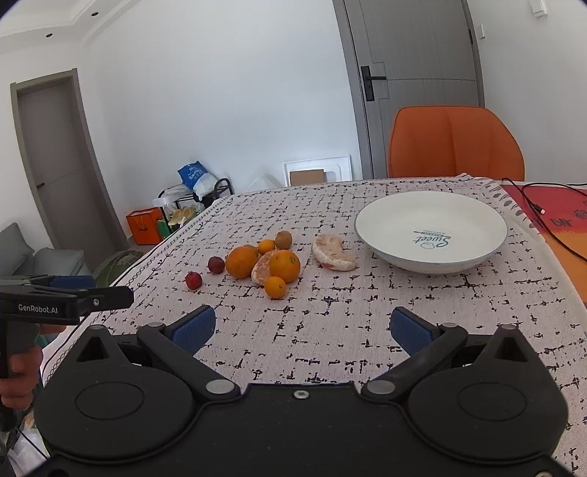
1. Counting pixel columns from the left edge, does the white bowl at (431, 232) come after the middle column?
Yes.
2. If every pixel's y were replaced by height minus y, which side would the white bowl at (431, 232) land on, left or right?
Right.
